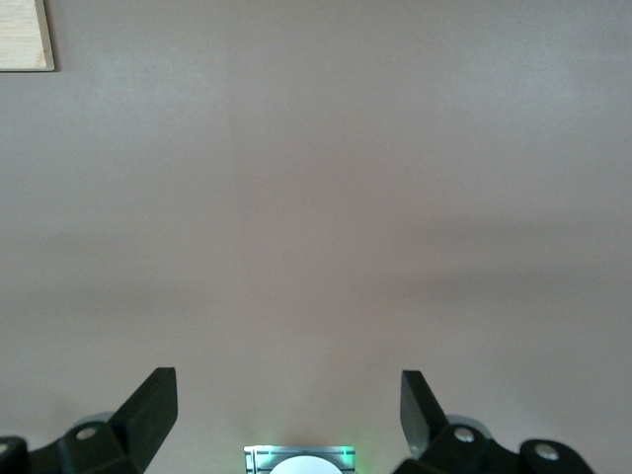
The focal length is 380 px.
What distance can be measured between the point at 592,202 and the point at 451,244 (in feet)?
0.69

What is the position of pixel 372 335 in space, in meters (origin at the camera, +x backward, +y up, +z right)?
(-0.610, -0.155, 0.087)

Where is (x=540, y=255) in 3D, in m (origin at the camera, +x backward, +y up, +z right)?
(-0.572, -0.025, 0.335)

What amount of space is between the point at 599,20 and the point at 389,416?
2.140ft

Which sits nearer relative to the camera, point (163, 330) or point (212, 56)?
point (212, 56)

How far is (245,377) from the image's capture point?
2.079ft

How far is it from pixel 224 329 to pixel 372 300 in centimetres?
24.1

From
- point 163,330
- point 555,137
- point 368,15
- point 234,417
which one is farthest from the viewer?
point 234,417

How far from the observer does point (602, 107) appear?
20.33 inches

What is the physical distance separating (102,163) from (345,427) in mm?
573

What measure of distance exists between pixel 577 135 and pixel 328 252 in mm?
385

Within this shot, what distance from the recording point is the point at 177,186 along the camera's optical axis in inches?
21.84

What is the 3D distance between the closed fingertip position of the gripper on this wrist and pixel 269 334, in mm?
464

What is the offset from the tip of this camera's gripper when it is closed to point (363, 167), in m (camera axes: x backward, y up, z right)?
(-0.380, 0.161, 0.075)

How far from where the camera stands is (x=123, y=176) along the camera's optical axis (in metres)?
0.55

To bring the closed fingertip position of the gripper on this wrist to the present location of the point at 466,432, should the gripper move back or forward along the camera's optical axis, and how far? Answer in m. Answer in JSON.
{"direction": "back", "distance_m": 0.061}

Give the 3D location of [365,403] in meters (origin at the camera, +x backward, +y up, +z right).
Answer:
(-0.643, -0.278, 0.080)

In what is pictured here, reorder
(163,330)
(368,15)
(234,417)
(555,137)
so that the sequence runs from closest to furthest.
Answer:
(368,15)
(555,137)
(163,330)
(234,417)

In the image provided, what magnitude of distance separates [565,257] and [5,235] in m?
0.85

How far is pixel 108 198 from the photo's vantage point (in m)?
0.56

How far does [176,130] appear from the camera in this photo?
0.53m

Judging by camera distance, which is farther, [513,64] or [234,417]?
[234,417]

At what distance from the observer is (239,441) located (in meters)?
0.67

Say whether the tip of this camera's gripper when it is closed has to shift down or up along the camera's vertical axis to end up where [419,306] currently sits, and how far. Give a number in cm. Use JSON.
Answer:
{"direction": "down", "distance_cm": 4.7}

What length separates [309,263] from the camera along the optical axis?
1.907 ft

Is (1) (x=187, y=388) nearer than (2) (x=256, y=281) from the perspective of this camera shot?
No

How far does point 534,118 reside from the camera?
1.710ft
